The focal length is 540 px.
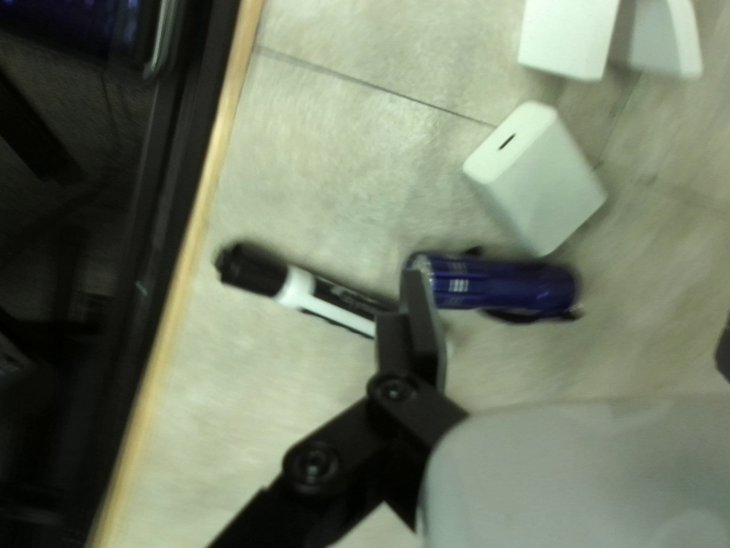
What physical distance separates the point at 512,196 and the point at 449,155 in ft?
0.104

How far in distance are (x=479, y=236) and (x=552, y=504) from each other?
197 millimetres

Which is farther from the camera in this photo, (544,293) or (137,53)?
(544,293)

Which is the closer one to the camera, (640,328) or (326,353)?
(326,353)

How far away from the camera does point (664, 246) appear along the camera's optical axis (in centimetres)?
30.6

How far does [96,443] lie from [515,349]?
21.6 centimetres

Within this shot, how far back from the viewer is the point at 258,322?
236 millimetres

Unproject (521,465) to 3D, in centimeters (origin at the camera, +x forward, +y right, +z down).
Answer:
(7.3, 2.1, 2.6)

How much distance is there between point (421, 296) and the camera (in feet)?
0.433

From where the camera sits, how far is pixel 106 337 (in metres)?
0.217

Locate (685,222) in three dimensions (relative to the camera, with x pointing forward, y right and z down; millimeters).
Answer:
(302, 176, -28)

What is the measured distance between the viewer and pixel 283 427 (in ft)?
0.885

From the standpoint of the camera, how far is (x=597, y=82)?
24.0cm

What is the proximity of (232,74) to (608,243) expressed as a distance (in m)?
0.209

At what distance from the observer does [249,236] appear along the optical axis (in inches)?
8.50

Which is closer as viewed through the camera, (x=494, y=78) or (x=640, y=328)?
(x=494, y=78)

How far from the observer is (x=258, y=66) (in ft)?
0.615
